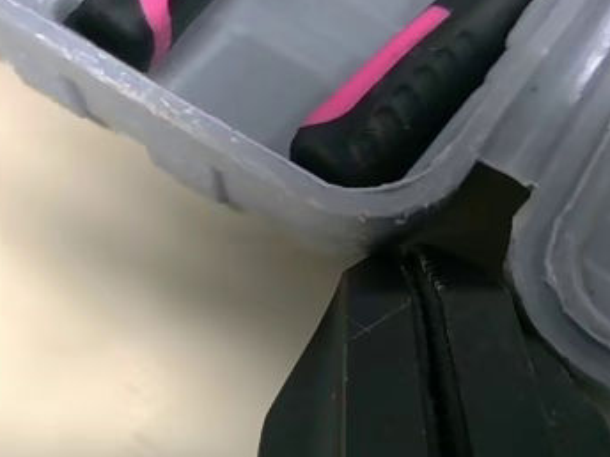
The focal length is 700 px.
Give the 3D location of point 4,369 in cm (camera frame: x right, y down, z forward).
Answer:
(-3.9, 1.8, 9.2)

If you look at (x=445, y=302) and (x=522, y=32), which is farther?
(x=522, y=32)

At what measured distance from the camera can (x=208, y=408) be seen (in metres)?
0.09

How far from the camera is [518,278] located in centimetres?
7.6

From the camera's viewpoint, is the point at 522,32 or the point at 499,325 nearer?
the point at 499,325

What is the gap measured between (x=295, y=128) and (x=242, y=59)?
0.01 meters

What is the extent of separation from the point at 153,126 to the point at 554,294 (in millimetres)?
51

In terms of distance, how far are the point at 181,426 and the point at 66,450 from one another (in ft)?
0.05

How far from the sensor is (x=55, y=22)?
8.7 centimetres

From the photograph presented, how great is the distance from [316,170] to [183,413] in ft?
0.12

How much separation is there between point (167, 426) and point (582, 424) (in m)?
0.05

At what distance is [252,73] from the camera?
0.332 feet

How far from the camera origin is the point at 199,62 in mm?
101

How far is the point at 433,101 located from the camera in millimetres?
94

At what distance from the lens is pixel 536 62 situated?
93 millimetres

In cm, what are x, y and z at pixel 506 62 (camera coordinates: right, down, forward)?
(2.8, -2.3, 9.5)

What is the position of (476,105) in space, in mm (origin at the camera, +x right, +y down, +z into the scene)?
(23, -16, 91)

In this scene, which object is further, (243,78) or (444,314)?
(243,78)

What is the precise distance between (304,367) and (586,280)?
34mm

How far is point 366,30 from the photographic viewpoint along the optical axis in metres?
0.10

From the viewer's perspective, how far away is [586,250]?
0.268ft
